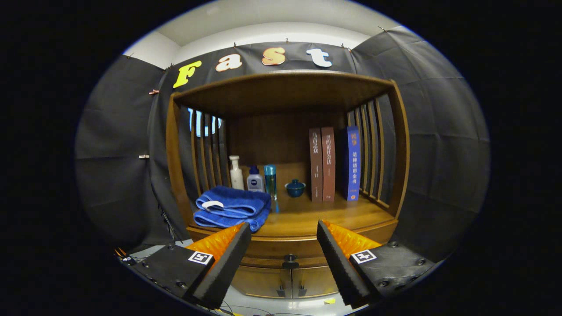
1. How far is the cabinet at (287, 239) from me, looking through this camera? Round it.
approximately 26 centimeters
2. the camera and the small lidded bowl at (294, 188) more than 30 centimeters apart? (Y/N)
Y
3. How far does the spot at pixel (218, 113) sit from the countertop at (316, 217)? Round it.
approximately 51 centimeters
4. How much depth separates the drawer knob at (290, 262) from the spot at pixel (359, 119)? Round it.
approximately 24 centimeters
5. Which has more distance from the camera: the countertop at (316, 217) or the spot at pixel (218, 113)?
the spot at pixel (218, 113)
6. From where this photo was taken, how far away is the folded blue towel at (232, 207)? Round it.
approximately 32 centimeters
